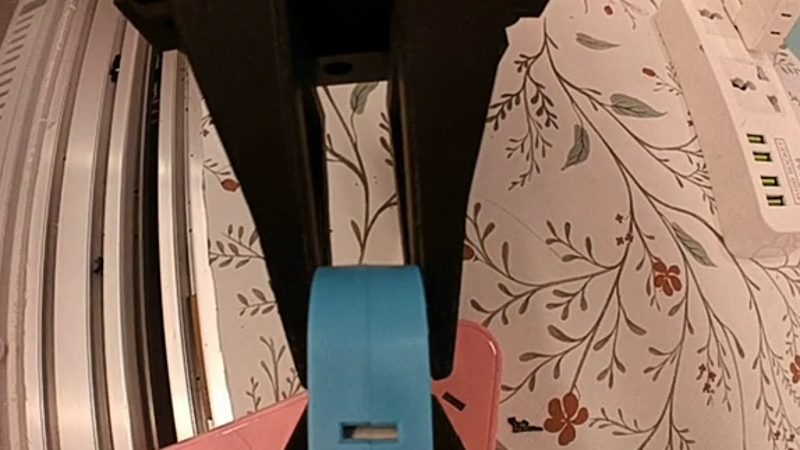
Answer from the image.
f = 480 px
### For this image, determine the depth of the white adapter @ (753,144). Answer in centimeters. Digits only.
16.4

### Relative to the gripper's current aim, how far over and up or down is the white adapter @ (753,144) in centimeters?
17.2 to the right; 2.9 up

